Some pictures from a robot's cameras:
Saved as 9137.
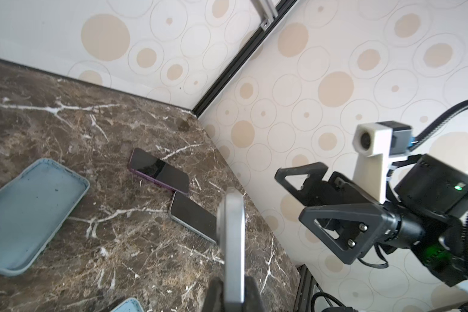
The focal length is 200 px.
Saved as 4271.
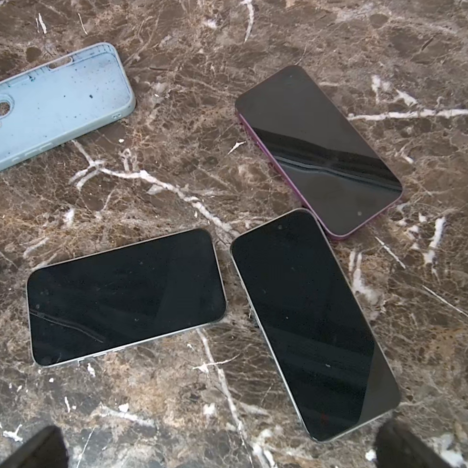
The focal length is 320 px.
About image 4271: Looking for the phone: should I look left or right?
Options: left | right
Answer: right
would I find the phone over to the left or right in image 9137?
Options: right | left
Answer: left
